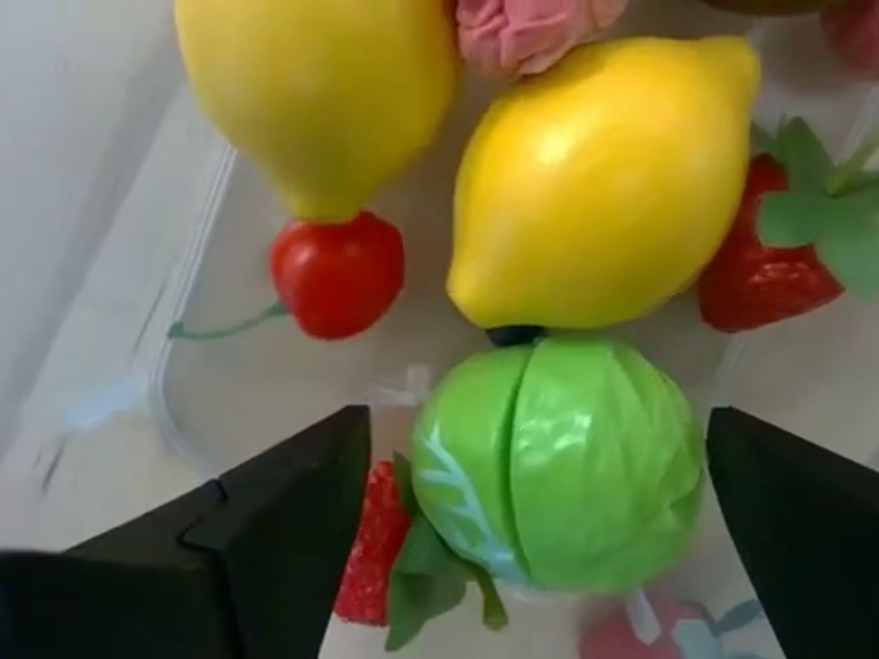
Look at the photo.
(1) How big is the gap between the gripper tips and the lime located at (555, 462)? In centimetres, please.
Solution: 1.6
